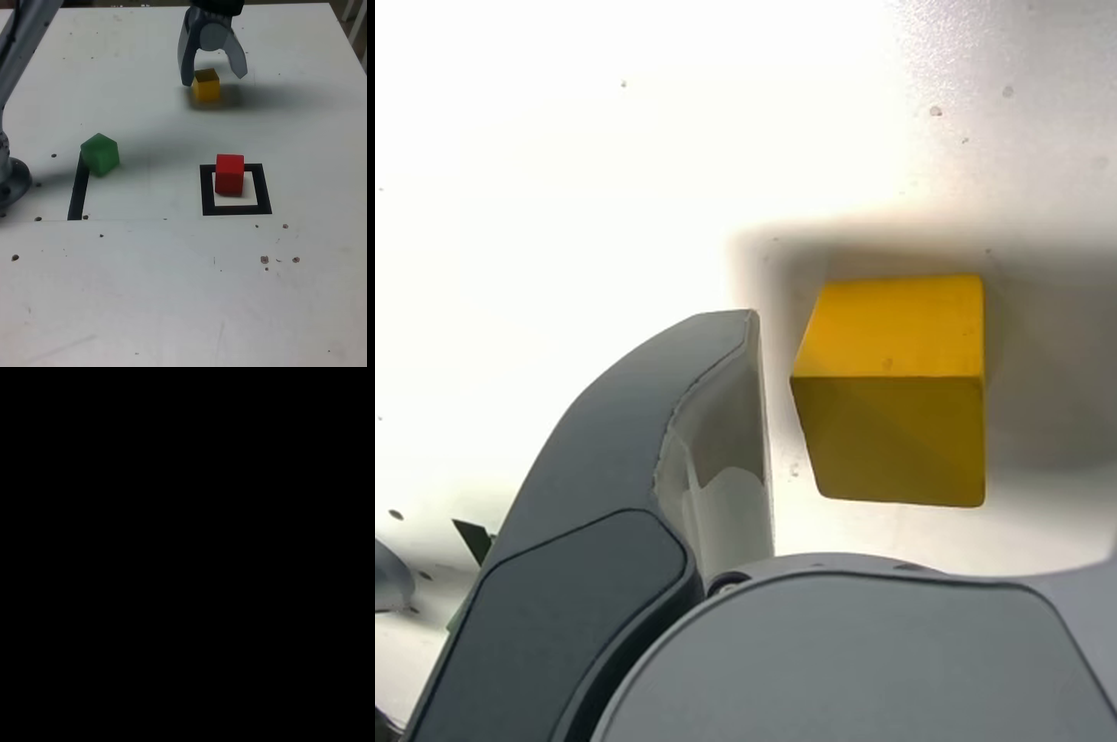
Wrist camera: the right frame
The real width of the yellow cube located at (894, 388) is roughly 4 centimeters.
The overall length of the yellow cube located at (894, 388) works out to 5 centimeters.
